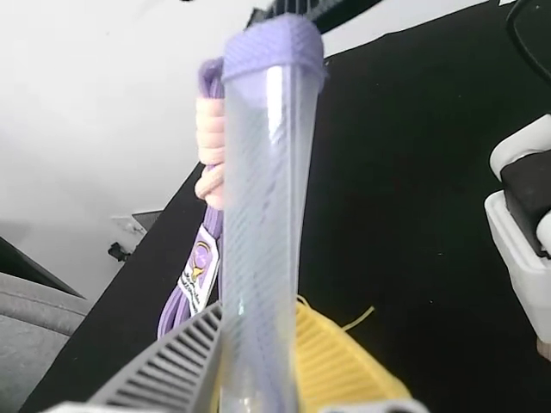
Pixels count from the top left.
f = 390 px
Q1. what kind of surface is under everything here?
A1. a flat black surface, like a tabletop

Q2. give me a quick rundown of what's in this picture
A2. a clear tube-like piece with a purple band at the top is right in front of the camera, near a grey and a yellow ribbed gripper finger. beside it is a bundle of purple cord with a pink wrapped section and a small white tag. there's a white and black object at the right edge and something grey and cushioned in the lower left corner.

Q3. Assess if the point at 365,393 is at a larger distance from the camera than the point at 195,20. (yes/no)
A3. no

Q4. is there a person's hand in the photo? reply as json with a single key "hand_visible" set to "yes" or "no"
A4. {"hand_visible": "no"}

